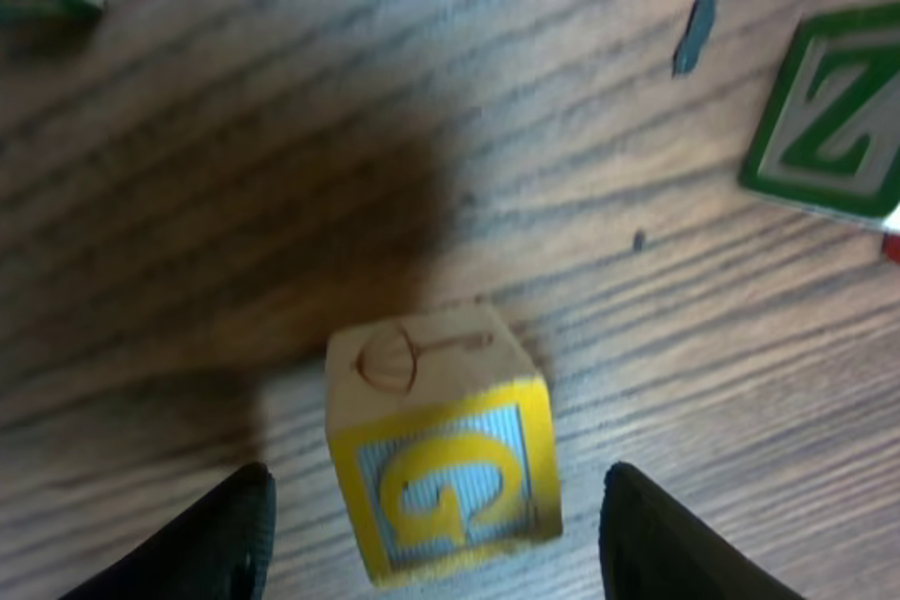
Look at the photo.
Quick check: width of the block located at (440, 430) (millimetres)? Reply in plain English.
=> Width-wise, the block located at (440, 430) comes in at 29 millimetres.
Camera distance of the block located at (440, 430) (millimetres)? Reply in plain English.
=> As far as I can tell, the block located at (440, 430) is 70 millimetres from the camera.
